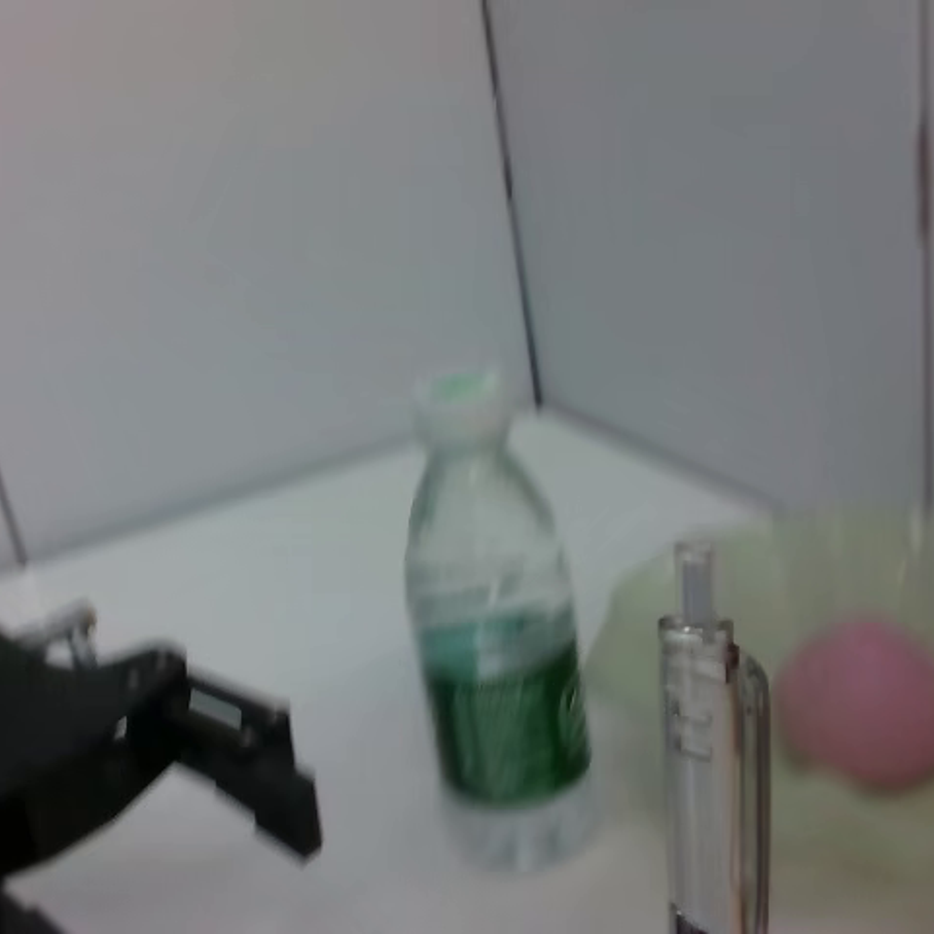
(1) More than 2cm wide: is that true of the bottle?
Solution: yes
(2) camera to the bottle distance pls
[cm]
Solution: 40.5cm
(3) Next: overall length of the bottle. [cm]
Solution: 18.7cm
